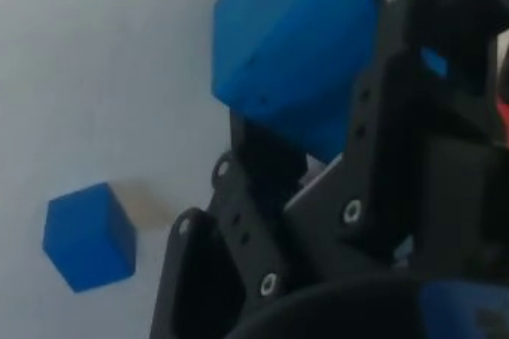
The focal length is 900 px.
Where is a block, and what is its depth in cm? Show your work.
Position in the image: (90, 233)
Edges: (73, 193), (104, 284)
Size in pixels = √((104 - 73)² + (284 - 193)²) = 96 px
Physical size ≈ 4.0 cm
Depth = focal length · physical size / size in pixels = 900 · 4.0 / 96 = 37.5 cm
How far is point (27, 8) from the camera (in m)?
0.331
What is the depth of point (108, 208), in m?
0.370
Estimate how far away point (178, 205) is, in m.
0.388
